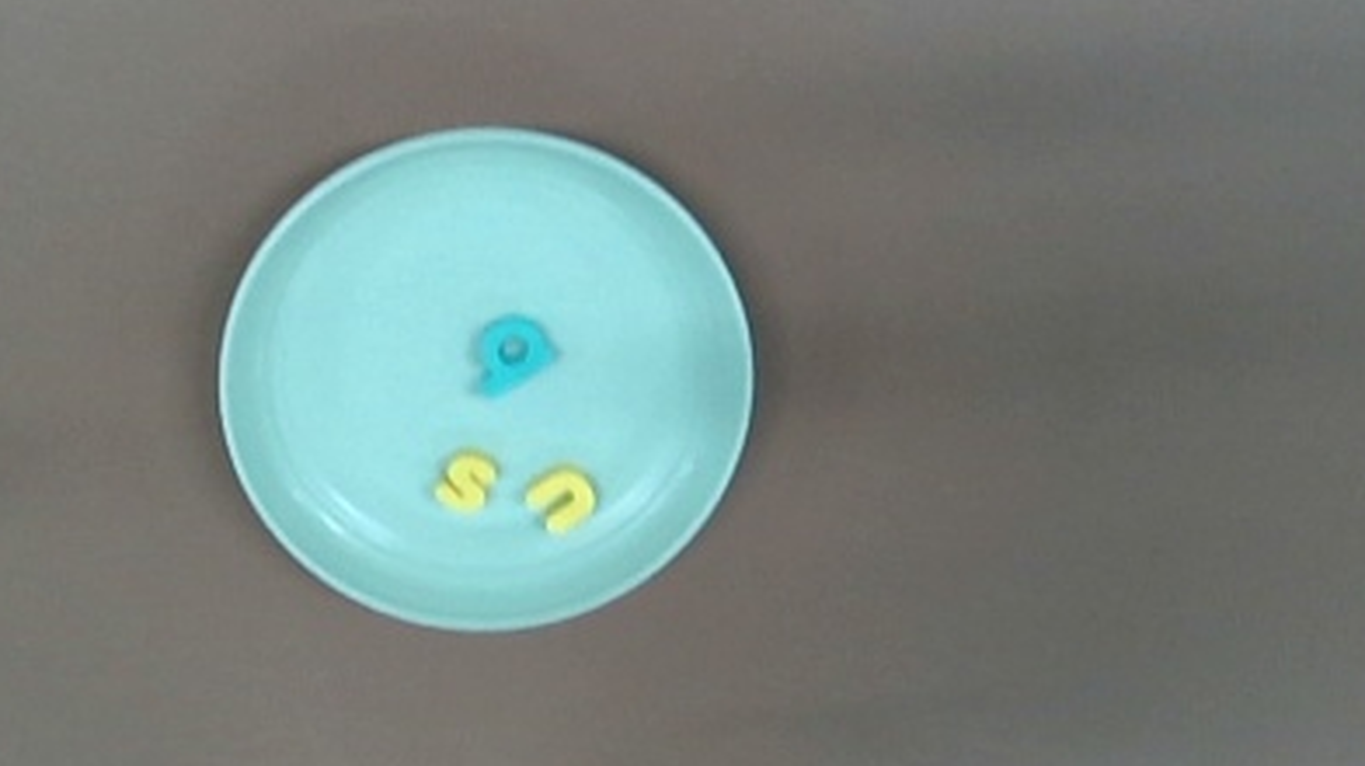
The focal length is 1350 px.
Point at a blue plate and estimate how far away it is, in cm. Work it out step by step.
Location: (485, 363)
Edges: (221, 379), (750, 379)
Span in the image = 750 − 221 = 529 px
Real span ≈ 19.7 cm
Depth = focal length × real span / span in the image = 1350 × 19.7 / 529 = 50.3 cm
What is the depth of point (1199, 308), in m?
0.53
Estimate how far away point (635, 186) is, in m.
0.48
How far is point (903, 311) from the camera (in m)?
0.52
